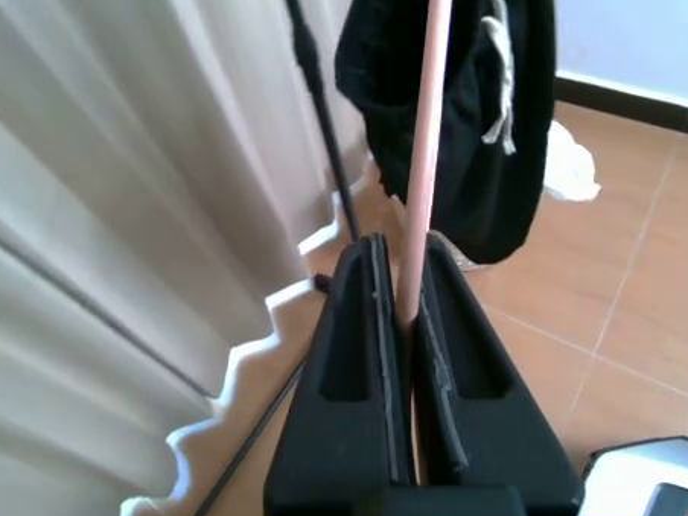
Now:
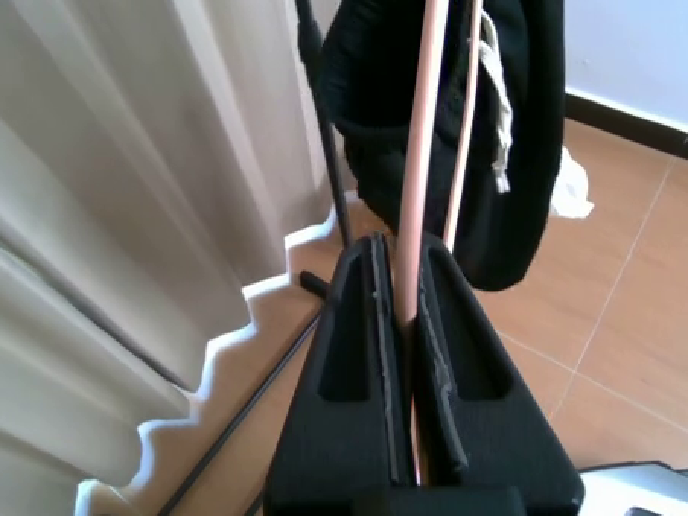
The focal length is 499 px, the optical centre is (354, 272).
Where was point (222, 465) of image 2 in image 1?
[250, 467]
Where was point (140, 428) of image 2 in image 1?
[170, 437]
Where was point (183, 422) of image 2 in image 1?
[210, 428]
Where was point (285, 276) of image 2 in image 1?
[305, 282]
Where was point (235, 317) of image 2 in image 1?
[257, 325]
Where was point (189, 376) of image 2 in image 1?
[211, 382]
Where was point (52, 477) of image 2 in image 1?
[86, 487]
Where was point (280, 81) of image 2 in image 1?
[281, 87]
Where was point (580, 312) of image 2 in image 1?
[596, 295]
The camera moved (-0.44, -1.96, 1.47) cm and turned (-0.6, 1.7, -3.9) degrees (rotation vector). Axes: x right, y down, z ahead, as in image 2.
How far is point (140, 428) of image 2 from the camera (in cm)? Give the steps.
In image 1: (170, 437)
Lens distortion: small
With the camera's turn undone = (170, 437) rotated by (0.6, -1.7, 3.9) degrees = (143, 420)
Disparity in y = 420 − 428 = -8 px, too small to triangulate
Depth by eye ≈ 119.9 cm
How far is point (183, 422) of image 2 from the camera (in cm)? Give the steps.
In image 1: (210, 428)
Lens distortion: small
With the camera's turn undone = (210, 428) rotated by (0.6, -1.7, 3.9) degrees = (184, 413)
Disparity in y = 413 − 422 = -9 px, too small to triangulate
Depth by eye ≈ 124.1 cm
